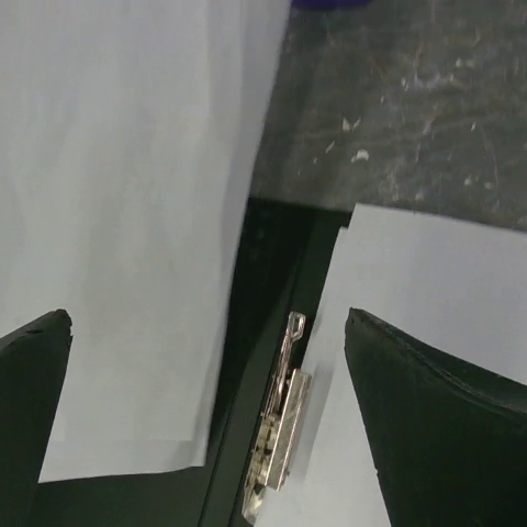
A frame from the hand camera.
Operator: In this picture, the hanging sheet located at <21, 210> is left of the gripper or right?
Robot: Left
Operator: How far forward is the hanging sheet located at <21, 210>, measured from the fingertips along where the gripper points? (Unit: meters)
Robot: ~0.080 m
